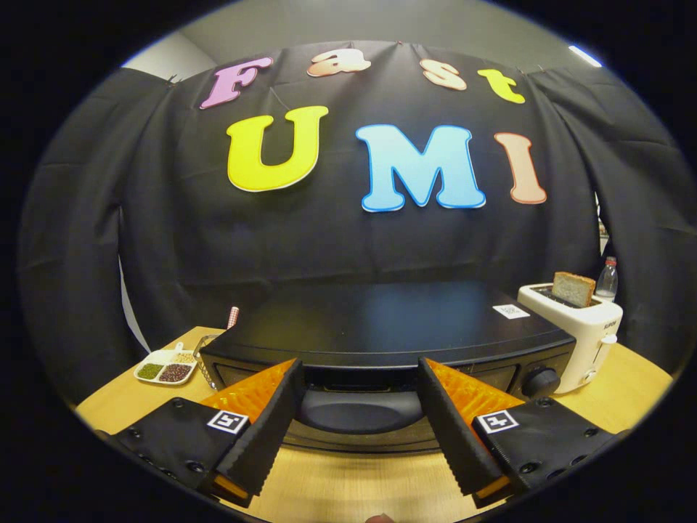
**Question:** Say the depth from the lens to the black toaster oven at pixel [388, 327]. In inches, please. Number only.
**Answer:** 7.9

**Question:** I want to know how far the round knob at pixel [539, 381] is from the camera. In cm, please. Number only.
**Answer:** 12.0

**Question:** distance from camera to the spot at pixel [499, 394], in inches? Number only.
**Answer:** 3.0

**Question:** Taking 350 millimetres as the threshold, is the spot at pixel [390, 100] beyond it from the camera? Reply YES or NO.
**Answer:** YES.

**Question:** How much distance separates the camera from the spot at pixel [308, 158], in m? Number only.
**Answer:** 0.572

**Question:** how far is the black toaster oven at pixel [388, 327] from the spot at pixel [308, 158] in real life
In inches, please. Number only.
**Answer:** 21.6

